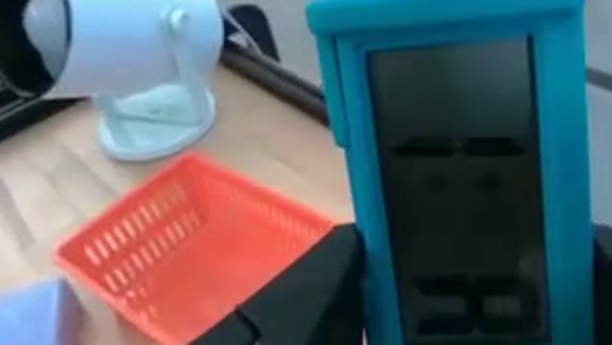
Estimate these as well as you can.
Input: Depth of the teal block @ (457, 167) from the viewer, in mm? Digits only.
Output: 90
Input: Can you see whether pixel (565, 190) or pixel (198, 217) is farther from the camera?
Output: pixel (198, 217)
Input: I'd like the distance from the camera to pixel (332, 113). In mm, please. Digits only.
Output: 92
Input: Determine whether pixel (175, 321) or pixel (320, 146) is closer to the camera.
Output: pixel (175, 321)
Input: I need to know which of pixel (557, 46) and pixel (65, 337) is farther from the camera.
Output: pixel (65, 337)
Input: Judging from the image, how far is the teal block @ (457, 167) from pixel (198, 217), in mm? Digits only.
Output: 432
